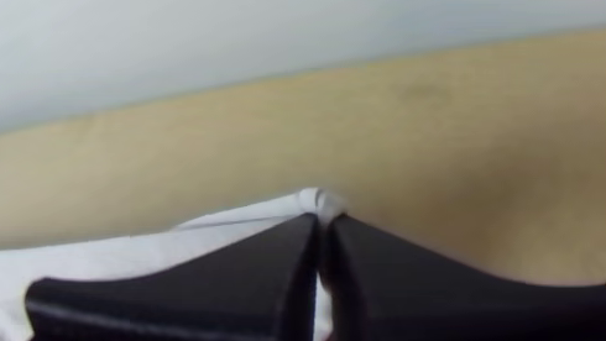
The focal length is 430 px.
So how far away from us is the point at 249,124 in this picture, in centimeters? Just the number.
29.1

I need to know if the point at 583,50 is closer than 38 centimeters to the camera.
Yes.

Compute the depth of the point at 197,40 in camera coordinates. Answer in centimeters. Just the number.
32.7

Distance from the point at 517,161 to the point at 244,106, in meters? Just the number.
0.190

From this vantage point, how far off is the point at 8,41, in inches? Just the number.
13.1

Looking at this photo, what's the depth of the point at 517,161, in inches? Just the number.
8.1

